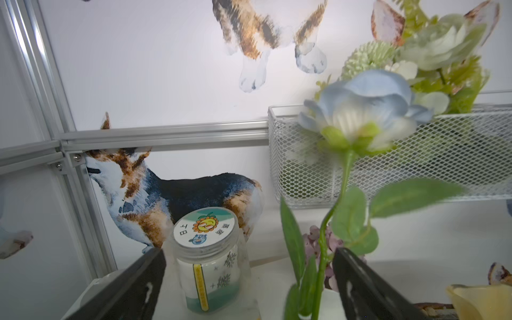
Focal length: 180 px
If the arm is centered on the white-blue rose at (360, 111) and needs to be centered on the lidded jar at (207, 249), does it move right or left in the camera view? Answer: left
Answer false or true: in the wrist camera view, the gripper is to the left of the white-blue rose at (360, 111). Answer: true
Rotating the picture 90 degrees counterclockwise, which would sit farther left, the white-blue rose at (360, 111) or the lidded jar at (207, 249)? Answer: the white-blue rose
